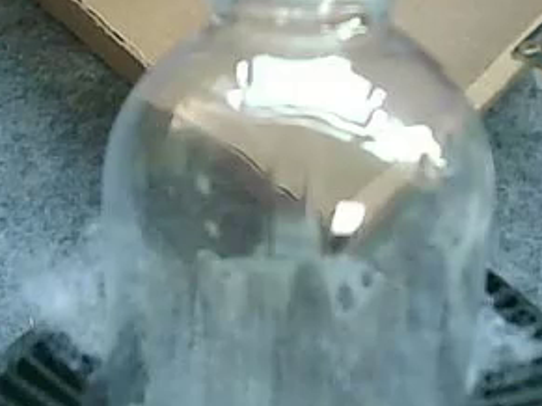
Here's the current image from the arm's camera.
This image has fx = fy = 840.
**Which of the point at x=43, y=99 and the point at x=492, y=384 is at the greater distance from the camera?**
point at x=43, y=99

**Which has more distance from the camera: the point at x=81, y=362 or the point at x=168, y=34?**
point at x=168, y=34

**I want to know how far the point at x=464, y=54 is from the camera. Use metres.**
0.238

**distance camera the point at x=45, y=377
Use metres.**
0.108

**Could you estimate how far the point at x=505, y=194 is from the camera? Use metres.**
0.227

